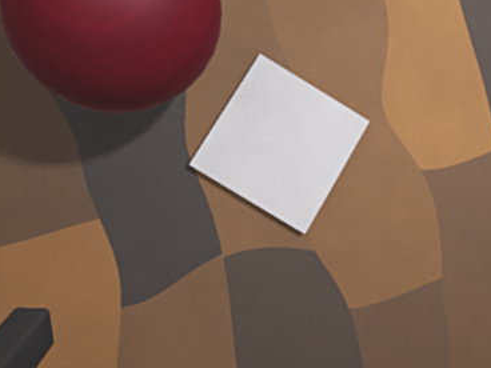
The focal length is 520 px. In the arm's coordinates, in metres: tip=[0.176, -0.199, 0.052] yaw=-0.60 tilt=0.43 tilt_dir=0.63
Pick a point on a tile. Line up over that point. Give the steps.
Tile: pixel (280, 143)
Where the gripper would land: (267, 261)
Offset right in the image ~ 0.005 m
Offset up in the image ~ 0.044 m
Image right, in the arm's axes = (cos(yaw), sin(yaw)) = (cos(-0.60), sin(-0.60)) = (0.825, -0.565)
Image up, in the arm's axes = (-sin(yaw), cos(yaw)) = (0.565, 0.825)
Move = offset right * image right + offset up * image up = 0.005 * (0.825, -0.565) + 0.044 * (0.565, 0.825) = (0.029, 0.033) m
New position = tip + move = (0.176, -0.199) + (0.029, 0.033) = (0.205, -0.166) m
Length of the move = sqrt(0.029**2 + 0.033**2) = 0.044 m
Lined up before the move (within 0.02 m)? 0.044 >= 0.02, so no
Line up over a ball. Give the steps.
Ball: pixel (110, 6)
Where the gripper would land: (267, 261)
Offset right in the image ~ -0.047 m
Offset up in the image ~ 0.073 m
Image right, in the arm's axes = (cos(yaw), sin(yaw)) = (cos(-0.60), sin(-0.60)) = (0.825, -0.565)
Image up, in the arm's axes = (-sin(yaw), cos(yaw)) = (0.565, 0.825)
Move = offset right * image right + offset up * image up = -0.047 * (0.825, -0.565) + 0.073 * (0.565, 0.825) = (0.002, 0.087) m
New position = tip + move = (0.176, -0.199) + (0.002, 0.087) = (0.178, -0.112) m
Length of the move = sqrt(0.002**2 + 0.087**2) = 0.087 m
Lined up before the move (within 0.02 m)? 0.087 >= 0.02, so no
